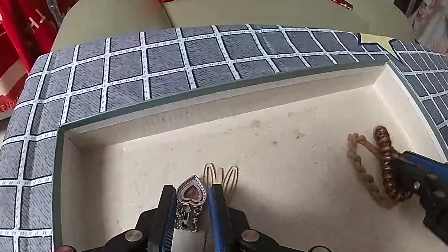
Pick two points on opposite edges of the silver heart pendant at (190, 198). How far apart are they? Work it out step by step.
Actual size ≈ 3.4 cm
Endpoints: (188, 231), (193, 175)
Size in pixels = sqrt((193 - 188)^2 + (231 - 175)^2) = 56 px
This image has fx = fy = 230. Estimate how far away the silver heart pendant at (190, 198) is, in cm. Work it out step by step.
Depth = focal length * actual size / size in pixels = 230 * 3.4 / 56 = 14.0 cm
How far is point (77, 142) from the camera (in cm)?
14.2
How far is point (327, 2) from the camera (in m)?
0.45
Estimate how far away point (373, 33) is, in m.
0.39
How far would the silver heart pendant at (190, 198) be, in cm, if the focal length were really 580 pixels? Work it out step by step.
Depth = focal length * actual size / size in pixels = 580 * 3.4 / 56 = 35.2 cm
